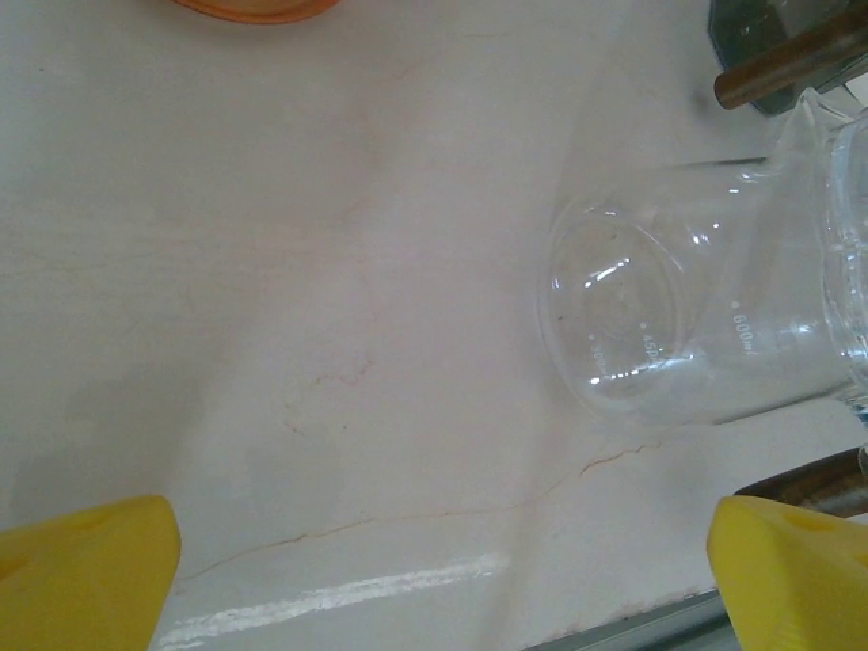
To aim at the brown wooden handle @ (838, 40), where should the TCP go, across and up or down, in centimeters? Number only. Use signs: + is right and up.
Answer:
[+17.5, +8.4]
Is the brown wooden handle @ (838, 40) beyond where the jaws end up after a 11 cm advance along their pointing direction?
Answer:
yes
